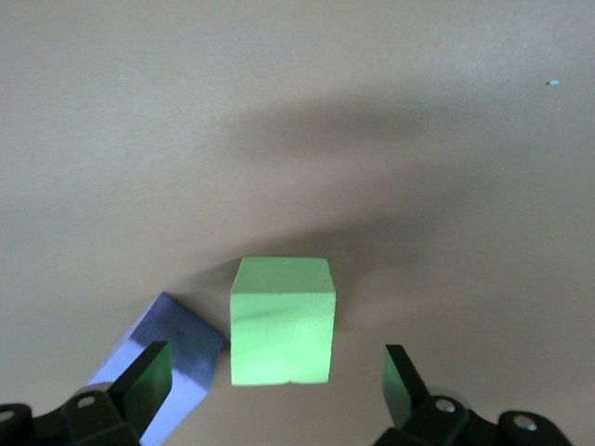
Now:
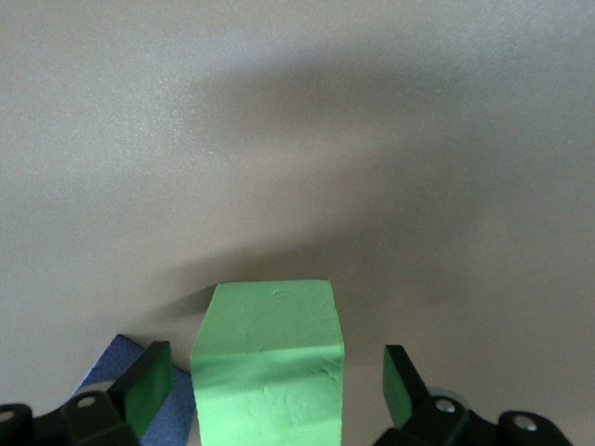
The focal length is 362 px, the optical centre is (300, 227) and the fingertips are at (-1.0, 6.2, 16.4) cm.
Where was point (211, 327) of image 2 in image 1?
[242, 279]
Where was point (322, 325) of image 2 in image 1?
[321, 283]
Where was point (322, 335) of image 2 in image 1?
[321, 288]
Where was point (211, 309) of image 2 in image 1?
[241, 270]
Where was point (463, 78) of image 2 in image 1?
[428, 118]
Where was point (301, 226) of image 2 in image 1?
[308, 216]
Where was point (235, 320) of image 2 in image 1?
[259, 276]
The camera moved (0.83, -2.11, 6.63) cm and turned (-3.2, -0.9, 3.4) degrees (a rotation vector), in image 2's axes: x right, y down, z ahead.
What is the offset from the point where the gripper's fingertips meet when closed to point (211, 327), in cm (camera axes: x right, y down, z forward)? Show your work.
Match in image 1: (242, 279)
Lens distortion: small
Without the rotation = (242, 279) rotated by (3.2, 0.9, -3.4) degrees = (251, 262)
Shift in y = 262 - 327 = -65 px
Pixels from centre = 262 - 227 = 35 px
Depth = (focal length * move down - pixels from centre * move ahead) / shift = (362 * (-2.11) - 35 * 6.63) / (-65) = (-763.82 - 232.05) / (-65) = -995.87 / (-65) = 15.3 cm
Right of the camera = (x - centre x) * depth / focal length = (211 - 300) * 15.3 / 362 = -3.8 cm
Down from the camera = (y - centre y) * depth / focal length = (327 - 227) * 15.3 / 362 = 4.2 cm
From the fingertips = (right, down, depth) - fingertips = (-3.8, 4.2, 15.3) - (-1.0, 6.2, 16.4) = (-2.8, -2.0, -1.1) cm
Between the fingers? no
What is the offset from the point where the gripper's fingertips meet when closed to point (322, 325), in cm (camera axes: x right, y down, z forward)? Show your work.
Match in image 1: (321, 283)
Lens distortion: small
Without the rotation = (321, 283) rotated by (3.2, 0.9, -3.4) degrees = (329, 261)
Shift in y = 261 - 325 = -64 px
Pixels from centre = 261 - 227 = 34 px
Depth = (focal length * move down - pixels from centre * move ahead) / shift = (362 * (-2.11) - 34 * 6.63) / (-64) = (-763.82 - 225.42) / (-64) = -989.24 / (-64) = 15.5 cm
Right of the camera = (x - centre x) * depth / focal length = (322 - 300) * 15.5 / 362 = 0.9 cm
Down from the camera = (y - centre y) * depth / focal length = (325 - 227) * 15.5 / 362 = 4.2 cm
From the fingertips = (right, down, depth) - fingertips = (0.9, 4.2, 15.5) - (-1.0, 6.2, 16.4) = (1.9, -2.0, -0.9) cm
Between the fingers? no
